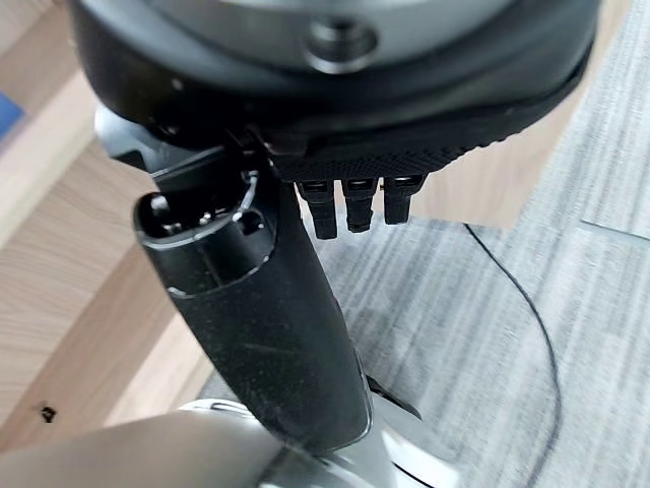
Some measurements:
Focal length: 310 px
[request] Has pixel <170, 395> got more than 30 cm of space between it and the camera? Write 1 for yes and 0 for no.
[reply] 1
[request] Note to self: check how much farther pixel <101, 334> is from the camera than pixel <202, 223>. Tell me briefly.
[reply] Looks like 56.5 cm.
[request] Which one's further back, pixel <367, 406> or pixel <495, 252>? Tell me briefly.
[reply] It's pixel <495, 252>.
